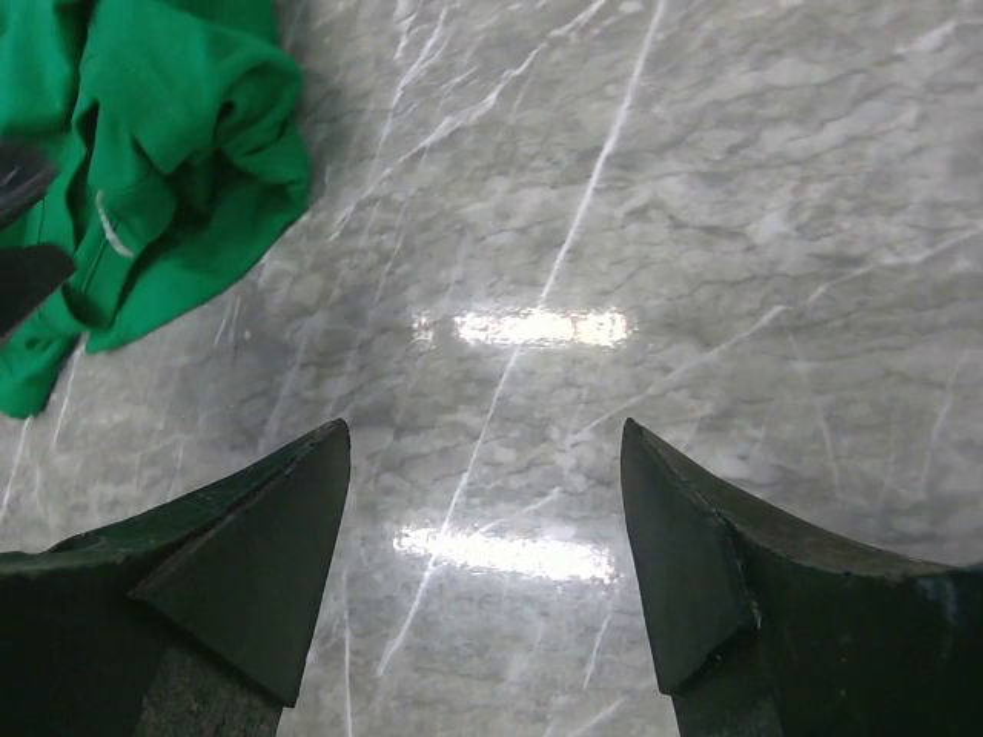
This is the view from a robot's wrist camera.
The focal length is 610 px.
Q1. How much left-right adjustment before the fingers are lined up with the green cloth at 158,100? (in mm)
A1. 137 millimetres to the left.

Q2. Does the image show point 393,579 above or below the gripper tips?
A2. Below.

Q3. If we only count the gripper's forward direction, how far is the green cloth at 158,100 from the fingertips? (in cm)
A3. 15.8 centimetres.

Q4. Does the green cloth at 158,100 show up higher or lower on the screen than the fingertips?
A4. Higher.

